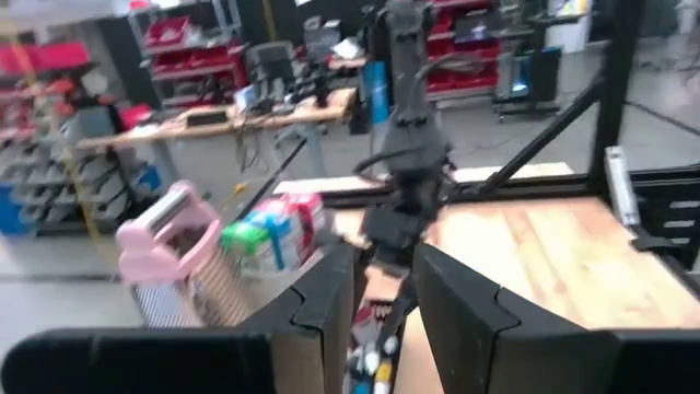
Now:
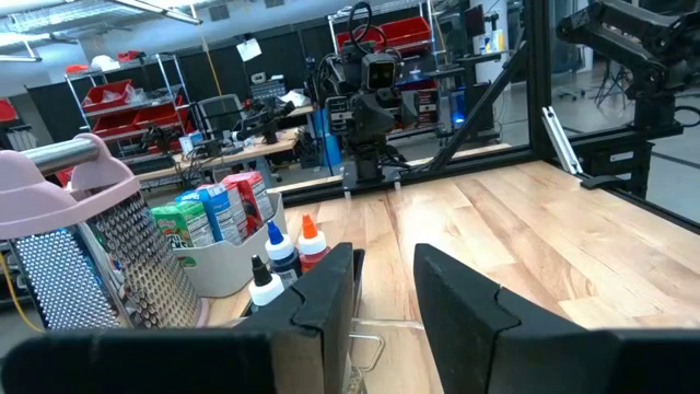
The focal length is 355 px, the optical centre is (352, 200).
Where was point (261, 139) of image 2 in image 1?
[313, 100]
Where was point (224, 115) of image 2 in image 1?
[276, 63]
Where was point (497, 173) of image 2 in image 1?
[546, 207]
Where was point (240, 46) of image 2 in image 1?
out of view
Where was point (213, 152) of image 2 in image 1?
[266, 110]
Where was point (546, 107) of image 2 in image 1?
[610, 147]
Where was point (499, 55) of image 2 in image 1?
[577, 18]
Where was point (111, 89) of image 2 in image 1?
[169, 26]
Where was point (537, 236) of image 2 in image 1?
[573, 303]
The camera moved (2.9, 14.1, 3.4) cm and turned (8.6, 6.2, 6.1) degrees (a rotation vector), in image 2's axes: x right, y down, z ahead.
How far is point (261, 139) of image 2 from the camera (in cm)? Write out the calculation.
Same point in image 1: (313, 100)
Lens distortion: small
Without the rotation = (313, 100) rotated by (-8.6, -6.2, -6.1) degrees = (268, 161)
Disparity in y = 161 − 139 = 22 px
Pixels from centre = 161 − 200 = -39 px
Depth = (focal length × move down − pixels from centre × move ahead) / disparity = (355 × 14.1 − (-39) × 3.4) / 22 = (5005.5 − (-132.6)) / 22 = 5138.1 / 22 = 233.6 cm
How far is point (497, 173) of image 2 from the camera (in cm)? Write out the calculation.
Same point in image 1: (546, 207)
Lens distortion: small
Without the rotation = (546, 207) rotated by (-8.6, -6.2, -6.1) degrees = (503, 241)
Disparity in y = 241 − 173 = 68 px
Pixels from centre = 241 − 200 = 41 px
Depth = (focal length × move down − pixels from centre × move ahead) / disparity = (355 × 14.1 − 41 × 3.4) / 68 = (5005.5 − 139.4) / 68 = 4866.1 / 68 = 71.6 cm
